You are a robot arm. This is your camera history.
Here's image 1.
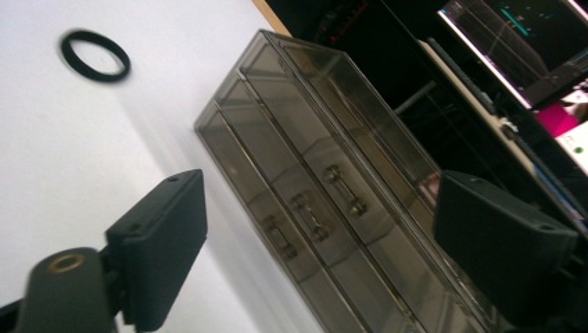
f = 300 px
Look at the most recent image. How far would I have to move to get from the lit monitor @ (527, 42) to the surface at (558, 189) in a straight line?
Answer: 65.8 cm
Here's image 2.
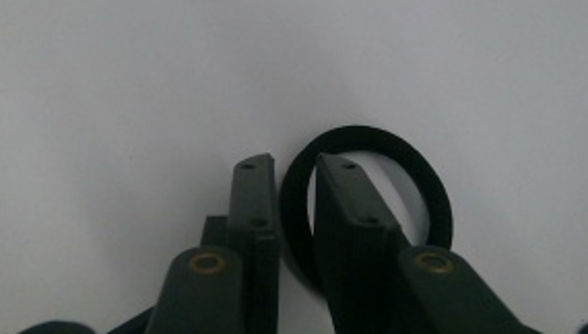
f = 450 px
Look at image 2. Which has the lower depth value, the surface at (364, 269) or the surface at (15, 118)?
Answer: The surface at (364, 269)
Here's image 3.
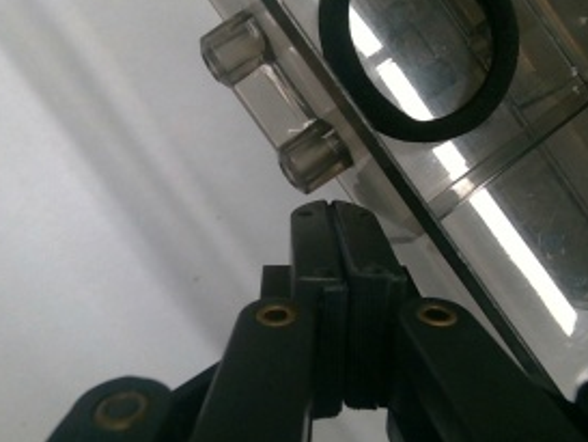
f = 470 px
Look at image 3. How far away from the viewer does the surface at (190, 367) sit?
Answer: 15.7 cm
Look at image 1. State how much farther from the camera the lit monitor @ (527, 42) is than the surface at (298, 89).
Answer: 112.9 cm
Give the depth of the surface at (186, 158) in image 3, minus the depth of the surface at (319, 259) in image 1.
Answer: -4.8 cm
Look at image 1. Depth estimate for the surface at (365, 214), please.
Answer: 18.5 cm
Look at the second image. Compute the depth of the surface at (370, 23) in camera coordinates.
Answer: 13.6 cm
